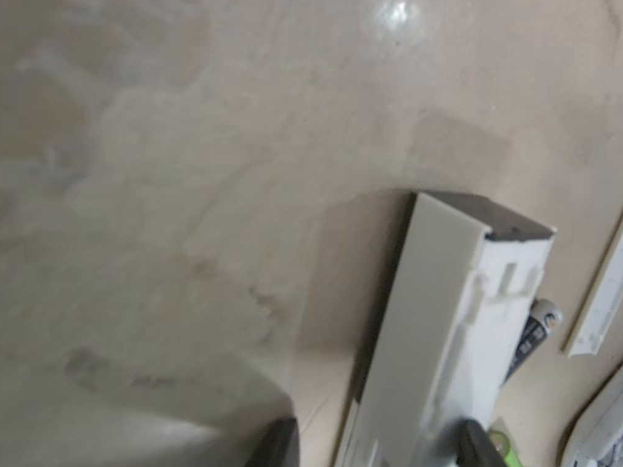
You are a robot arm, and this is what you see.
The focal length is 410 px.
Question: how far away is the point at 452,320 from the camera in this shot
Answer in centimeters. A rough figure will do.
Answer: 8 cm

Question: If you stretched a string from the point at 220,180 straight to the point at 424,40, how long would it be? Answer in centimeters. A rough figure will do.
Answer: 5 cm

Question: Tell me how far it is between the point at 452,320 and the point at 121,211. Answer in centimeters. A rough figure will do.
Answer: 6 cm

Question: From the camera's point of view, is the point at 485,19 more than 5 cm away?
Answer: Yes

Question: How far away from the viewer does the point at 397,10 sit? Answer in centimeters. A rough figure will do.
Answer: 7 cm

